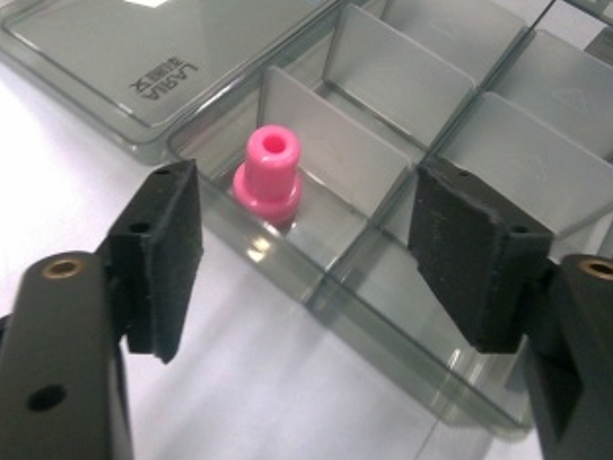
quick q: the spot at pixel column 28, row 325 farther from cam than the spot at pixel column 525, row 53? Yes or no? No
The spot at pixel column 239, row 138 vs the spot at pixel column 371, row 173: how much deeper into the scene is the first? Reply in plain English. The distance from the camera to the spot at pixel column 239, row 138 exceeds that to the spot at pixel column 371, row 173 by 1.0 in.
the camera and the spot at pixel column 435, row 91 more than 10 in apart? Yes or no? No
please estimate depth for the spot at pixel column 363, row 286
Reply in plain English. Seen from the camera, the spot at pixel column 363, row 286 lies at a depth of 6.4 in.
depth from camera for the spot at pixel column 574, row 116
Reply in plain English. Along the camera's viewing axis, the spot at pixel column 574, row 116 is 7.6 in out.
